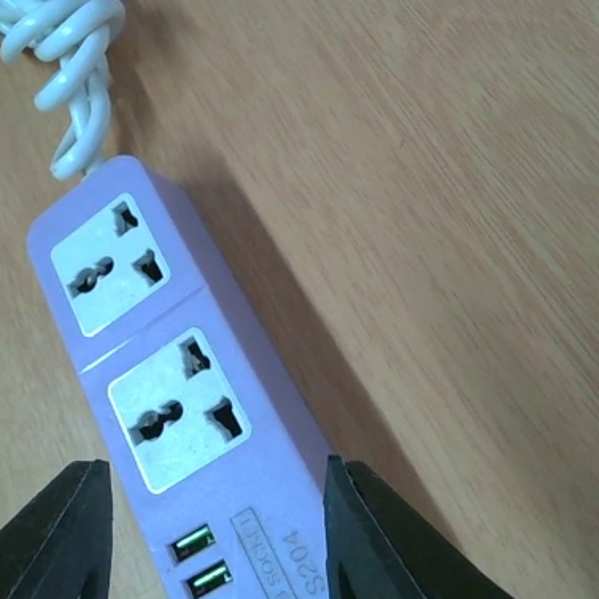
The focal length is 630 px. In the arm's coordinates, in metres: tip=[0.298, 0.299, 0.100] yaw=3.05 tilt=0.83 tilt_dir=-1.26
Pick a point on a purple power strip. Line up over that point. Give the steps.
Purple power strip: pixel (220, 450)
Spot straight below the gripper: (317, 483)
Error right in the image ≈ -0.025 m
Error up in the image ≈ 0.008 m
Image right, in the arm's axes = (cos(yaw), sin(yaw)) = (cos(3.05), sin(3.05)) = (-0.996, 0.091)
Image up, in the arm's axes = (-sin(yaw), cos(yaw)) = (-0.091, -0.996)
Move = error right * image right + error up * image up = -0.025 * (-0.996, 0.091) + 0.008 * (-0.091, -0.996) = (0.024, -0.010) m
Target = tip + move = (0.298, 0.299) + (0.024, -0.010) = (0.322, 0.289) m
Distance to move = sqrt(0.024^2 + (-0.010)^2) = 0.026 m
Lined up already (within 0.02 m)? 0.026 >= 0.02, so no
